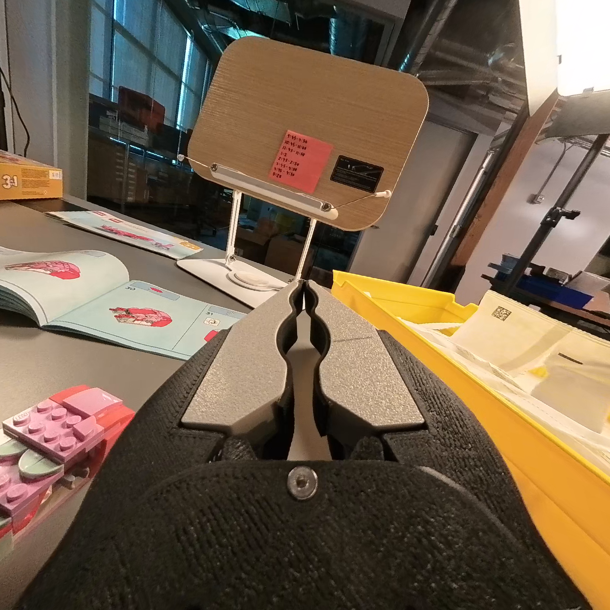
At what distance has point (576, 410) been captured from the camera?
0.182 metres

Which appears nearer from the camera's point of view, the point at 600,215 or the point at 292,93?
the point at 292,93

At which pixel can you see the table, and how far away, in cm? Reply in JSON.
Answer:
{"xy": [66, 363], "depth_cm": 19.1}

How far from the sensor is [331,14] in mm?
2741

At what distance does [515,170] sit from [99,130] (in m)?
4.402

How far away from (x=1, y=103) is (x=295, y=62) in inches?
34.24

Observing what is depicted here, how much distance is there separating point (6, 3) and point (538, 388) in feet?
14.097

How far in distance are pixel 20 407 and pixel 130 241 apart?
0.379 m

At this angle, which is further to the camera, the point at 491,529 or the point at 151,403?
the point at 151,403

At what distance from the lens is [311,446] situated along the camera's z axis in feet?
0.637

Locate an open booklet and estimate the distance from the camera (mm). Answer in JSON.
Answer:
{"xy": [99, 297], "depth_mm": 277}

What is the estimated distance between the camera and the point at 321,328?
100 mm

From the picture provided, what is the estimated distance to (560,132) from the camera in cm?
53.9

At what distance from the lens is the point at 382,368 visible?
0.080 m

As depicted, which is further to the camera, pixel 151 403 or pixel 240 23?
pixel 240 23

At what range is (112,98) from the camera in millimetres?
3257

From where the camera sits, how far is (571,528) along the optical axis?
4.09 inches

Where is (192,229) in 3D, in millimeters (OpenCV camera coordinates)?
(-1656, -1102, 3753)

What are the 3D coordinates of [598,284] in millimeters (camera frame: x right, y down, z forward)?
(1736, -119, 1516)
